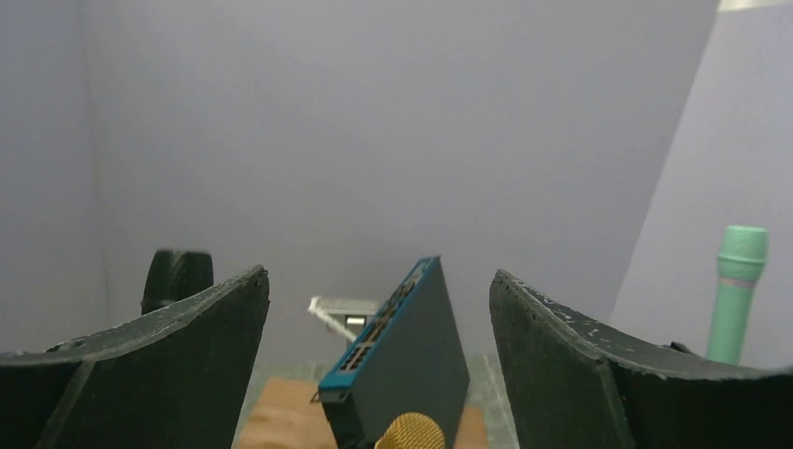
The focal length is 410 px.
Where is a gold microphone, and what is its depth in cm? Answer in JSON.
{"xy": [414, 429], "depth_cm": 27.3}
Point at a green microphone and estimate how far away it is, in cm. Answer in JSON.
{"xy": [744, 243], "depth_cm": 46.2}
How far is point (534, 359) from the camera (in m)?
0.101
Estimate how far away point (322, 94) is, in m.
0.743
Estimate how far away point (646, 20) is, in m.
0.844
